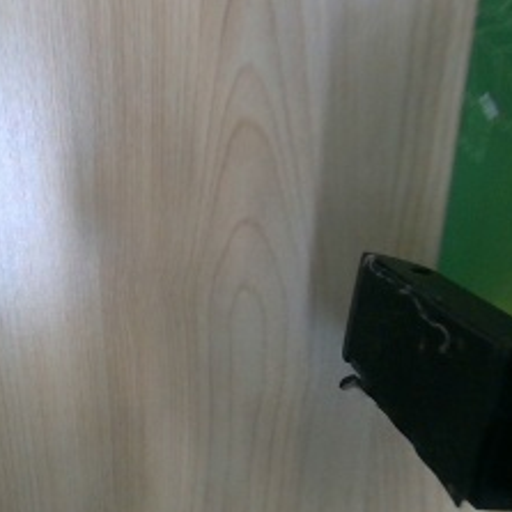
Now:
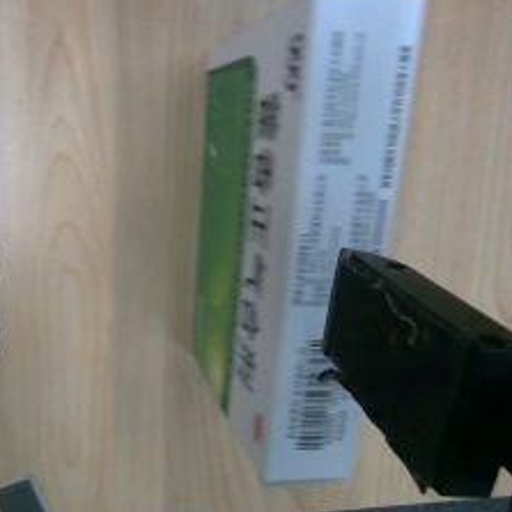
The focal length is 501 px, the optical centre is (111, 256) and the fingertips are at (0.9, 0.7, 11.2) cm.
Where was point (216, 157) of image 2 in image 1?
[496, 115]
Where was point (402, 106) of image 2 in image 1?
out of view
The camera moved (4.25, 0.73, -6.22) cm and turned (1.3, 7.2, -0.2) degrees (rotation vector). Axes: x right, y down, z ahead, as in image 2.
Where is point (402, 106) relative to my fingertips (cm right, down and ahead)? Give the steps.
In image 1: out of view, so can't triangulate
Estimated depth ≈ 12.9 cm
Right of the camera = (x - centre x) * depth / focal length = (402 - 111) * 12.9 / 501 = 7.5 cm
Down from the camera = (y - centre y) * depth / focal length = (106 - 256) * 12.9 / 501 = -3.9 cm
Offset = (right, down, depth) - fingertips = (7.5, -3.9, 12.9) - (0.9, 0.7, 11.2) = (6.6, -4.6, 1.7) cm
Would closing now pinch that exact spot? no
